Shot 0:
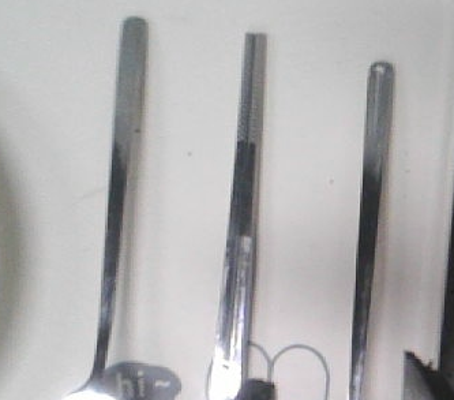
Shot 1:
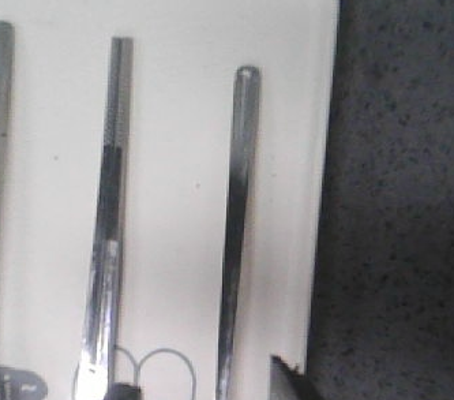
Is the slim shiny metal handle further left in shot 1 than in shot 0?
Yes.
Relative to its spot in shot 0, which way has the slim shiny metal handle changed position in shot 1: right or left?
Left.
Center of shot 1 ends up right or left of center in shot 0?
Right.
